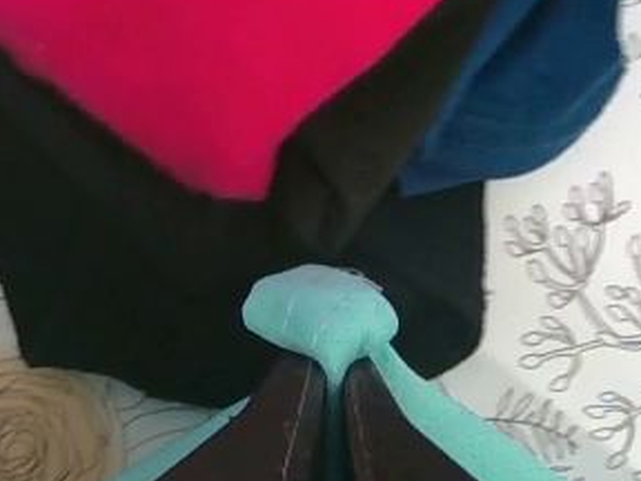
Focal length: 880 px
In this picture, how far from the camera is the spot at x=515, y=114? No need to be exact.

around 0.18 m

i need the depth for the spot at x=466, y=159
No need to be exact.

around 0.19 m

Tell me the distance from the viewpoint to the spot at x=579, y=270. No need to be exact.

around 0.21 m

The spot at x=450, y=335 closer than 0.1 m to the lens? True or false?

false

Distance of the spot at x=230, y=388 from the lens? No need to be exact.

around 0.18 m

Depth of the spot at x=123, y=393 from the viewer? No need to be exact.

around 0.19 m

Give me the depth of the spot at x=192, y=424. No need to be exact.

around 0.19 m

